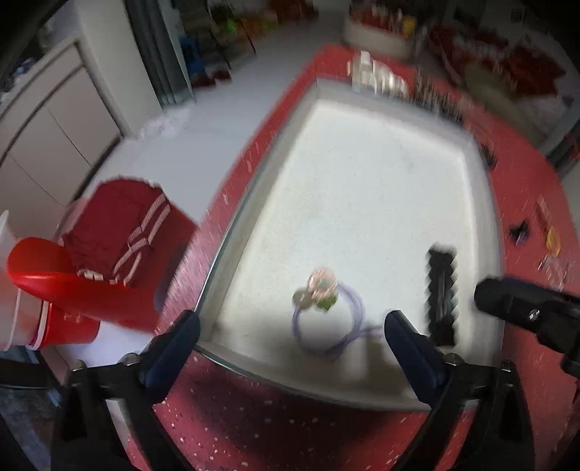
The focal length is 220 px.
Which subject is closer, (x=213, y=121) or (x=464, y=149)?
(x=464, y=149)

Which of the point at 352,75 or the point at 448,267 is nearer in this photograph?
the point at 448,267

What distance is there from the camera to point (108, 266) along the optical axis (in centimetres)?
40.4

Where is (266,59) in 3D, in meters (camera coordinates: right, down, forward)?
(-0.222, -1.585, 1.376)

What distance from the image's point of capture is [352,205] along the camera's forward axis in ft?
0.586

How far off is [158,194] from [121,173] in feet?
2.615

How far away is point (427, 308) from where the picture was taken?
0.146m

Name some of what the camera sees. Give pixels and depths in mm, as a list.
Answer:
- flower charm [320,300]: 150 mm
- black scalloped hair clip [440,290]: 148 mm

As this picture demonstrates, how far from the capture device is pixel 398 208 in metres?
0.179

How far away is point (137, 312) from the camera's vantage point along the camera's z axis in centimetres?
43.6

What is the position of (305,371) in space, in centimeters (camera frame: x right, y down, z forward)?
(0.9, 8.3, 13.4)

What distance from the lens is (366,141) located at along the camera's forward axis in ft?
0.686

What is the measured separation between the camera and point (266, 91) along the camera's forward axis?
1145 mm

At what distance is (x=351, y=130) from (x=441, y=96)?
0.605 ft

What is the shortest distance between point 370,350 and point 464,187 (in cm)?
20.5

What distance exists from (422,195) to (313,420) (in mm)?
212

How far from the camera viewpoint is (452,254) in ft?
0.534

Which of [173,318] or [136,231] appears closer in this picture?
[173,318]
